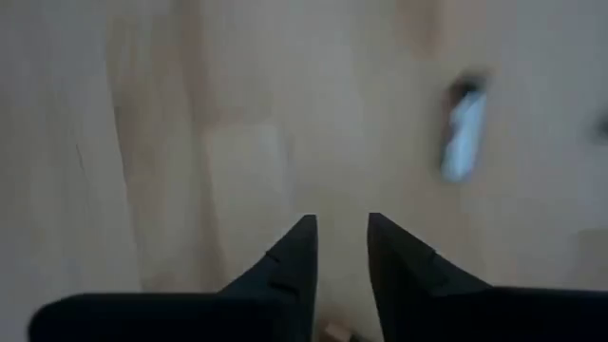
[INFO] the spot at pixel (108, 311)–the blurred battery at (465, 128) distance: 15.6 centimeters
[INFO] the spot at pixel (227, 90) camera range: 17.4 centimeters
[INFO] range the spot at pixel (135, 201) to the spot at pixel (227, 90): 8.4 centimeters
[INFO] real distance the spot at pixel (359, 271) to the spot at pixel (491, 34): 14.2 centimeters
